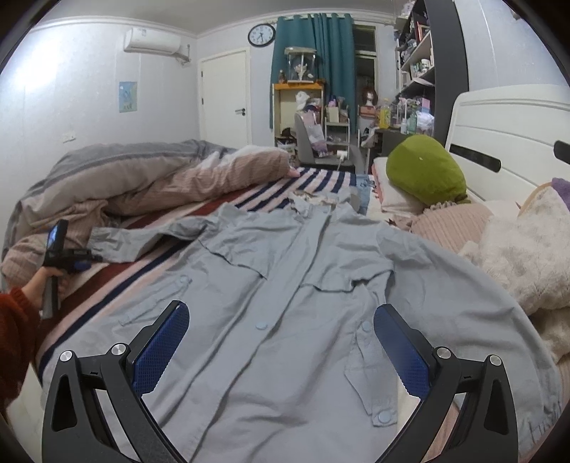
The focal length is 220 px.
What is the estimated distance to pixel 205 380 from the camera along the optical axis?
220mm

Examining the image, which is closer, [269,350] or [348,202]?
[269,350]

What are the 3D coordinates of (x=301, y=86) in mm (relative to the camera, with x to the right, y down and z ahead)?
(257, -1923, 2209)

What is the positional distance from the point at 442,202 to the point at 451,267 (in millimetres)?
418

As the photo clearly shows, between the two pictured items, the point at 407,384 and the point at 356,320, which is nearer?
the point at 407,384

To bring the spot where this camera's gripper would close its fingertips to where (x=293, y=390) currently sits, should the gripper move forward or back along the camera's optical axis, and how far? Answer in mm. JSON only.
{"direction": "forward", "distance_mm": 84}

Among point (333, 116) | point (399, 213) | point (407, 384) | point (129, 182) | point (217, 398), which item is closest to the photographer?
point (407, 384)

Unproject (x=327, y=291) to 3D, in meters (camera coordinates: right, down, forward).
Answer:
(0.082, 0.087, 0.372)

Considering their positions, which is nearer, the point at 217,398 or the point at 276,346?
the point at 217,398

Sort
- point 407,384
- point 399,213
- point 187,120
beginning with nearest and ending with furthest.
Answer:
1. point 407,384
2. point 399,213
3. point 187,120

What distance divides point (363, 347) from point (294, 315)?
0.385 ft

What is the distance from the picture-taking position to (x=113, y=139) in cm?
179.7

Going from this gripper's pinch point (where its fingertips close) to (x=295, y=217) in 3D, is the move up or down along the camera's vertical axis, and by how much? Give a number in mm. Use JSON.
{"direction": "up", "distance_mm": 104}

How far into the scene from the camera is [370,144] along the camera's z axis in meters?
1.503

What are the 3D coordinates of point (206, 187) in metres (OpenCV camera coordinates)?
(-0.277, -0.205, 0.770)

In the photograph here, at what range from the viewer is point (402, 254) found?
36.8 cm

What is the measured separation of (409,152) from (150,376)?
851mm

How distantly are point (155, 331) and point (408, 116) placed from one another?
229.3 cm

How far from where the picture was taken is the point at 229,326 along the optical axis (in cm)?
30.6

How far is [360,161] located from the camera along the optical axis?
8.331ft

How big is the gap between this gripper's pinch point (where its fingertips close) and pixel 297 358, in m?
0.172

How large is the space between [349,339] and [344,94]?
284.7cm

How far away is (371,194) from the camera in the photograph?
85.6 cm

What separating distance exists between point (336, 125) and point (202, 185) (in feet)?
7.336

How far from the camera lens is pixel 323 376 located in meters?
0.238

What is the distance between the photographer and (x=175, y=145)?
2.386 feet

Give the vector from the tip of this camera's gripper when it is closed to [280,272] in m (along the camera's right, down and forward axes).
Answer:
(-0.002, 0.023, 0.291)
